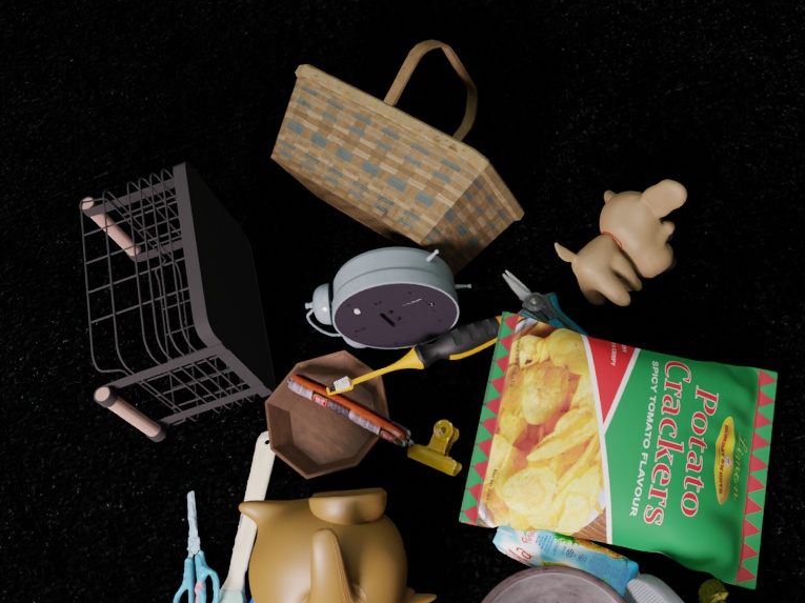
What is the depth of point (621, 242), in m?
0.870
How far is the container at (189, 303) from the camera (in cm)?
97.7
